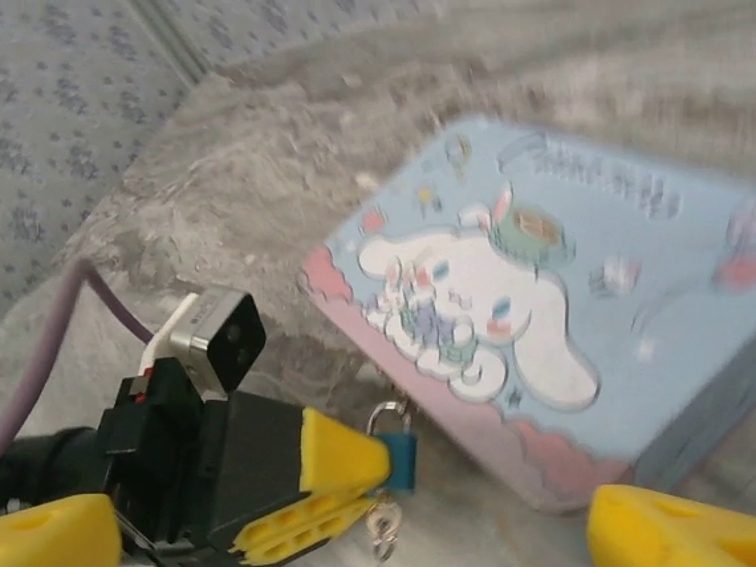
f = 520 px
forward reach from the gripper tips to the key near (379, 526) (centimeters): 7.7
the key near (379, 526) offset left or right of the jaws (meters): 0.011 to the right
